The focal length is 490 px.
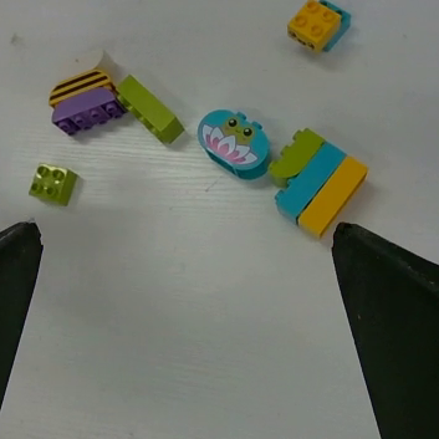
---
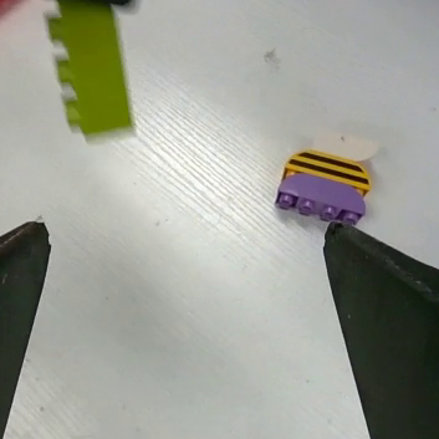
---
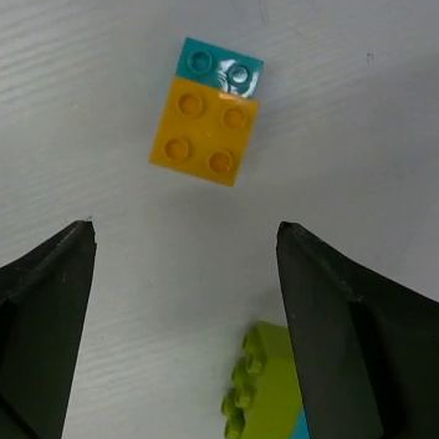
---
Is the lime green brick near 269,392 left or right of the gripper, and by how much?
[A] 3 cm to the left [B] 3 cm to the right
[B]
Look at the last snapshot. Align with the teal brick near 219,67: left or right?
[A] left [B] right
[B]
